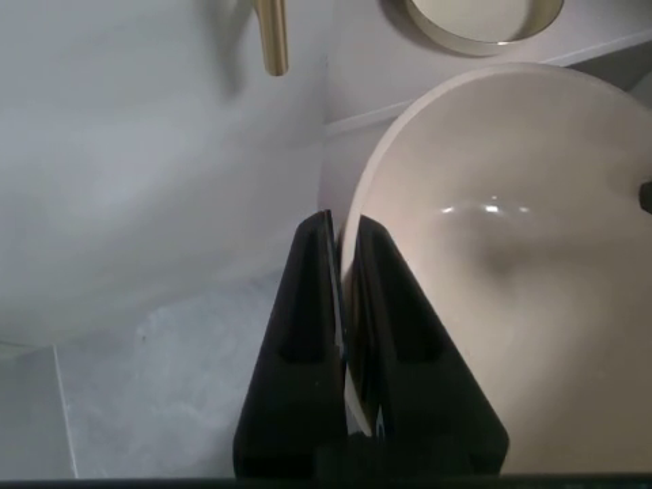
Is the point at (614, 442) more distant from the camera than 210 millimetres?
No.
What's the camera depth reading for the point at (427, 41)?
396 millimetres.
From the point at (427, 41), how far is the point at (67, 82)?
304 millimetres.
Estimate how far from the lens the point at (67, 82) is.
198 millimetres.
Do you think the point at (82, 393) or the point at (561, 402) is closer to the camera?
The point at (561, 402).
What's the 3D distance the point at (117, 83) to the point at (614, 442)?
245 millimetres.
